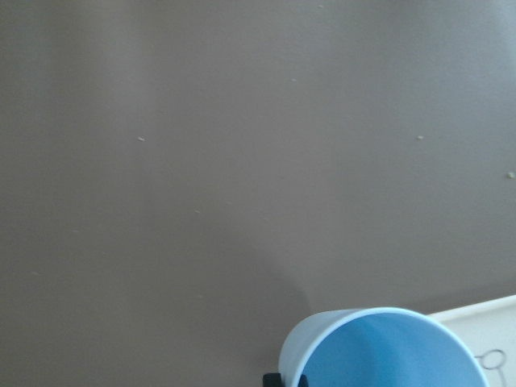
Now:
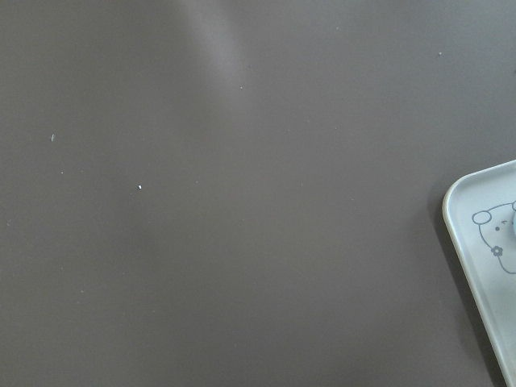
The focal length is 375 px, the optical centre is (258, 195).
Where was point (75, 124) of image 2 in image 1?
out of view
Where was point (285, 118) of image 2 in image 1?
[122, 169]
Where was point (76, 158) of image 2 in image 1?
out of view
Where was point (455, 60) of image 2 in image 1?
[380, 134]
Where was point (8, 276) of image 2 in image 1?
out of view
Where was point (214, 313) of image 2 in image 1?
out of view
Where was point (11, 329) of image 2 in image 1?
out of view
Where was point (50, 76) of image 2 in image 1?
out of view
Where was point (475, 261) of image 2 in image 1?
out of view
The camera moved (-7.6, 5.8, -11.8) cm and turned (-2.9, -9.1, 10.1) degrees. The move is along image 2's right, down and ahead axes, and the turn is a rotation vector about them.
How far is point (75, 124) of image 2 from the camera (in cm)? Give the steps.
Match in image 1: out of view, so can't triangulate
Depth by eye ≈ 36.5 cm
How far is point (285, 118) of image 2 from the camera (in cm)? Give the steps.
Match in image 1: (122, 169)
Lens distortion: small
With the camera's turn undone = (122, 169) rotated by (2.9, 9.1, -10.1) degrees = (182, 170)
Shift in x = 182 − 285 = -103 px
Pixels from centre = 182 − 258 = -76 px
Depth = (focal length × move right − pixels from centre × move ahead) ÷ shift = (375 × (-7.6) − (-76) × (-11.8)) ÷ (-103) = (-2850 − 896.8) ÷ (-103) = -3746.8 ÷ (-103) = 36.4 cm
